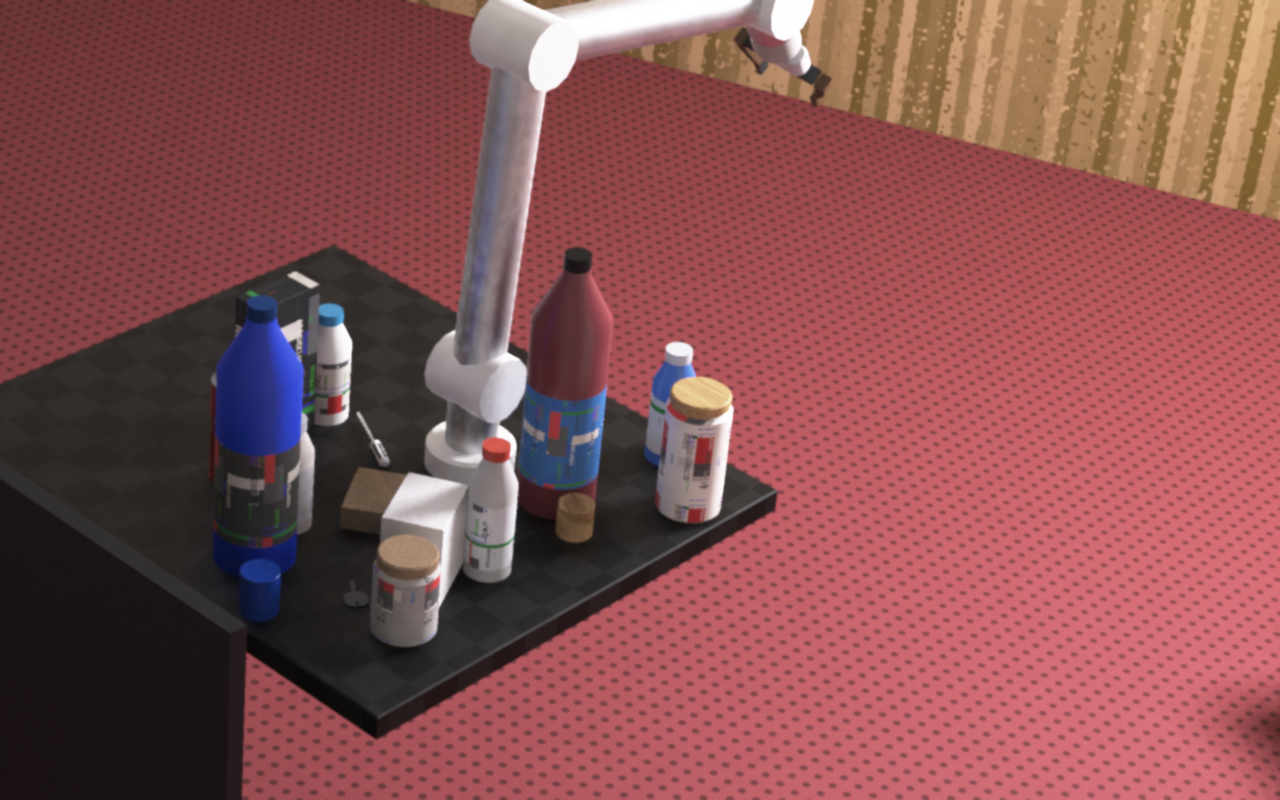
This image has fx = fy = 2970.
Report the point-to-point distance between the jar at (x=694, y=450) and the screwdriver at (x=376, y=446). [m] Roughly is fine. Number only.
0.4
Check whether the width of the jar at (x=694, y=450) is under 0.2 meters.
Yes
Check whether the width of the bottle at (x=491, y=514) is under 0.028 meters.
No
